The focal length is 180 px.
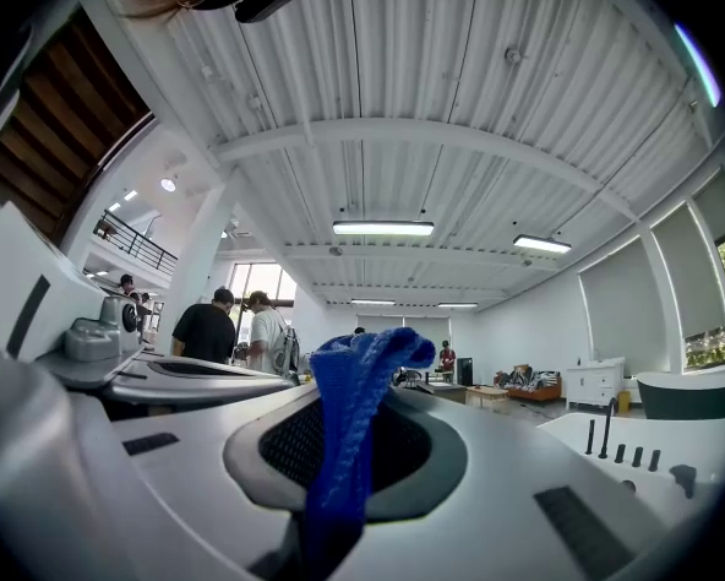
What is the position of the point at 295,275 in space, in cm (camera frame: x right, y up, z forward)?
(-135.7, 31.4, 363.3)

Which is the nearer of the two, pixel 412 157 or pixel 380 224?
pixel 412 157

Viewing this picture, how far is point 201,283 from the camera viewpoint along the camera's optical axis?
4.334 ft

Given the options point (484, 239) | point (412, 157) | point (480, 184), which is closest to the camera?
point (412, 157)

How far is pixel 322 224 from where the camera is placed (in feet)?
8.581

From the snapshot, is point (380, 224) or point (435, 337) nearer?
point (380, 224)

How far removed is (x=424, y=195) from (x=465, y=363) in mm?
5330

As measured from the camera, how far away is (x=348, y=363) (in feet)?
0.259

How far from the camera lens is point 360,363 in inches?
3.02

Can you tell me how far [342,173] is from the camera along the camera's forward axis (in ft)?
5.907

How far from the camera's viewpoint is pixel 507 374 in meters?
4.045

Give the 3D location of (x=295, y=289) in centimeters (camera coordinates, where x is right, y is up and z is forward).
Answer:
(-210.9, 2.0, 565.0)

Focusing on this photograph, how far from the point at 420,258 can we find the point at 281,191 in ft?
7.445

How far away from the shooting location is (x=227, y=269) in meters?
5.775

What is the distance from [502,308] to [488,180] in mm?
4306

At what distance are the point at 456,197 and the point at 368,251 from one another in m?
1.519

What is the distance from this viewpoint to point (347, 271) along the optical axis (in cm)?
407.2

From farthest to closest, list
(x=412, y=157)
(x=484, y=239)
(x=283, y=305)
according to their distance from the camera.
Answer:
(x=283, y=305)
(x=484, y=239)
(x=412, y=157)

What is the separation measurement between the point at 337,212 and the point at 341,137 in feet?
3.774

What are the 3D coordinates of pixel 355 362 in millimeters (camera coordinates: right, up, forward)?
(-3, -31, 78)

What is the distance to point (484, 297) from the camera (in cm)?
461.5

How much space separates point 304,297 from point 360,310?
1807mm

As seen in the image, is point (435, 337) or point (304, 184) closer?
point (304, 184)
